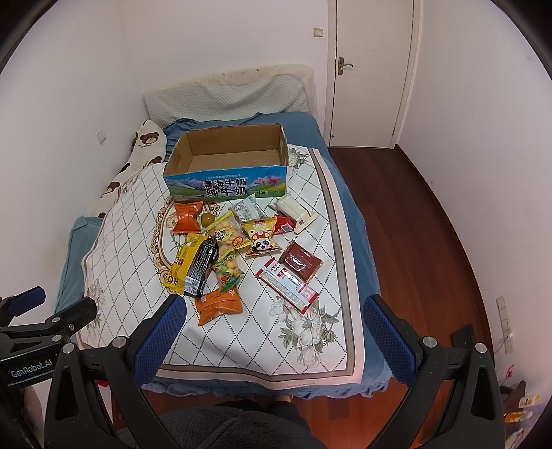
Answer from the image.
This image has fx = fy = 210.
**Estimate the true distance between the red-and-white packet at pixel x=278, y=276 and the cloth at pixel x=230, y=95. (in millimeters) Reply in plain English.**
Looks like 1763 mm.

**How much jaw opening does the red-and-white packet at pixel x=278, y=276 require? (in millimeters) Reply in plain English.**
53 mm

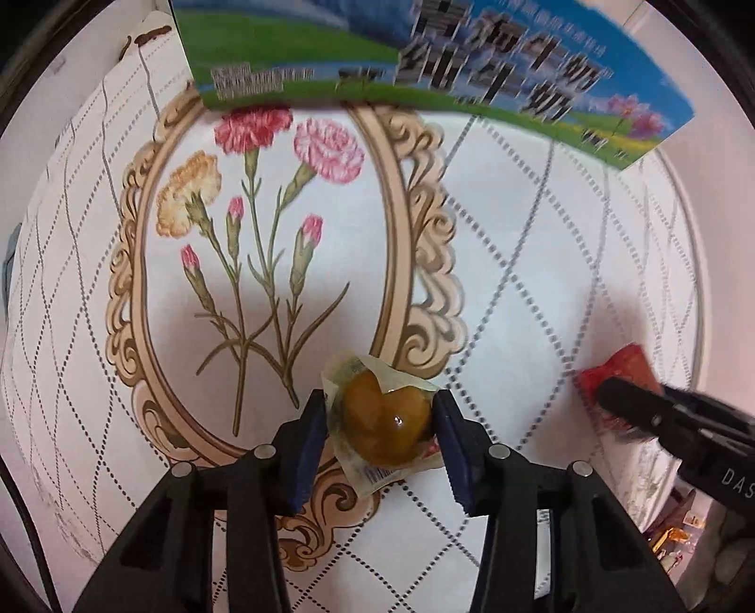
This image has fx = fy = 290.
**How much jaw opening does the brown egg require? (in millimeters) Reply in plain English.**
37 mm

